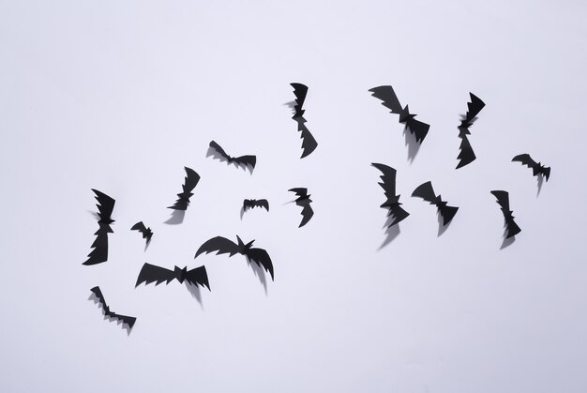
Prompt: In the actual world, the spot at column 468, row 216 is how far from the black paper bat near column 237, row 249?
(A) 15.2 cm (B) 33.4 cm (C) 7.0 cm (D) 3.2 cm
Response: (B) 33.4 cm

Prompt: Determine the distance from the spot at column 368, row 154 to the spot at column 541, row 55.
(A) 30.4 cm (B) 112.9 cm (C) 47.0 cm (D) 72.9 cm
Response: (A) 30.4 cm

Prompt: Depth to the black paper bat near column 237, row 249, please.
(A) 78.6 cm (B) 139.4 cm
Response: (A) 78.6 cm

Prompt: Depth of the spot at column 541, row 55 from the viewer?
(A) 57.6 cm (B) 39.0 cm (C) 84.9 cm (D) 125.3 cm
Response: (C) 84.9 cm

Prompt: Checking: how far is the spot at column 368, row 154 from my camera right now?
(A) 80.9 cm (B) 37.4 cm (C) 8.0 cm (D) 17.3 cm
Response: (A) 80.9 cm

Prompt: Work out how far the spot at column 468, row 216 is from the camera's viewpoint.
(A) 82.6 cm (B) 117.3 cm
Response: (A) 82.6 cm

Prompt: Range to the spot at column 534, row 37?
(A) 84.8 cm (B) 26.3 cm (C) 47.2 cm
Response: (A) 84.8 cm

